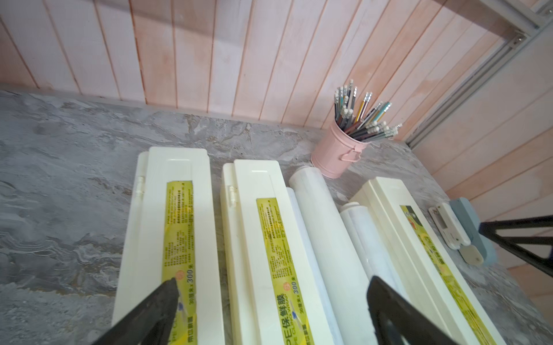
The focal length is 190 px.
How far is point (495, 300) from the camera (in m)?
0.400
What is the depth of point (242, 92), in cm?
48.6
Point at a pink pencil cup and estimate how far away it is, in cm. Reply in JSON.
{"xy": [337, 151], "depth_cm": 42.0}
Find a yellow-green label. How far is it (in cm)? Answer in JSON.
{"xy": [294, 324], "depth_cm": 19.1}
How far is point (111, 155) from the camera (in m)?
0.333
